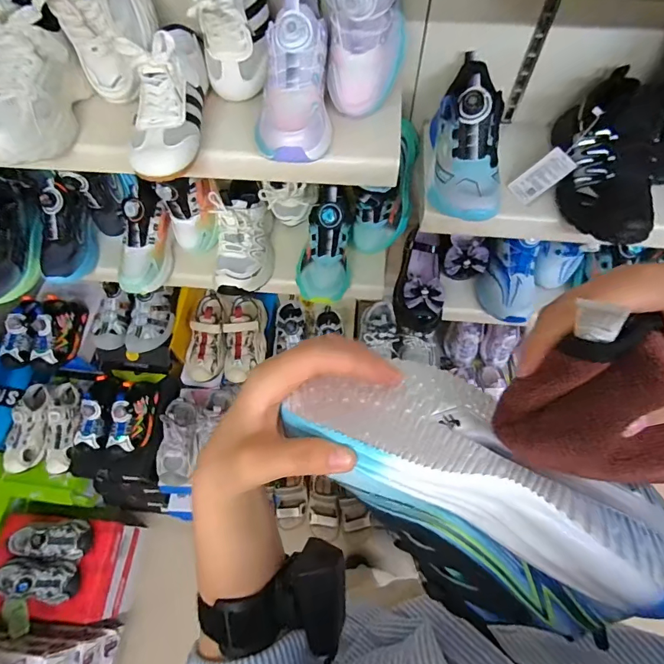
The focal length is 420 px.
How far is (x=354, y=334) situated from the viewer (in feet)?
3.74

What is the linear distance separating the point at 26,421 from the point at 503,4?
48.70 inches

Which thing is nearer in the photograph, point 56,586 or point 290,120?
point 290,120

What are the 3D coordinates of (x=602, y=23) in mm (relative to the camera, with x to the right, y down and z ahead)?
(359, -409, 553)

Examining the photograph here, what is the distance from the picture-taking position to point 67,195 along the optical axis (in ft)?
2.44

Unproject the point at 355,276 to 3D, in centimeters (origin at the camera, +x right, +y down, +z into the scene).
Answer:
(4.4, -10.4, 78.6)

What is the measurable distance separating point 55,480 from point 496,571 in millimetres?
1132

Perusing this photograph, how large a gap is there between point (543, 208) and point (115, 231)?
758 millimetres

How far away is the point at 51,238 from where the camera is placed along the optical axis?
0.76m

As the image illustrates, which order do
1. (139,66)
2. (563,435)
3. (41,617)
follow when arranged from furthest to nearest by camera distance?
(41,617) → (139,66) → (563,435)

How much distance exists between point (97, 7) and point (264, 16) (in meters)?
0.19

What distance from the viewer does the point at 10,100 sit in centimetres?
48.8

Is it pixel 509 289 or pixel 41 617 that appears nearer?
pixel 509 289

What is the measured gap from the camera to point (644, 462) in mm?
202

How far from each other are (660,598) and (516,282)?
0.64 metres

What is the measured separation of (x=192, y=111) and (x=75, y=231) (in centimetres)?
40.2

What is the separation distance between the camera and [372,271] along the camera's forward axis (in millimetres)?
776

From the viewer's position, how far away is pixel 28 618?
3.124 feet

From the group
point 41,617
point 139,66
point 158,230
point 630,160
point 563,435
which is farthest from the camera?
point 41,617

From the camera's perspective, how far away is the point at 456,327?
3.703 feet

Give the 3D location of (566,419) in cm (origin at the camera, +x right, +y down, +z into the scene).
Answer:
(11.3, 4.2, 20.2)

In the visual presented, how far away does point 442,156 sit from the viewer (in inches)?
22.26

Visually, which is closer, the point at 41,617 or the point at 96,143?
the point at 96,143
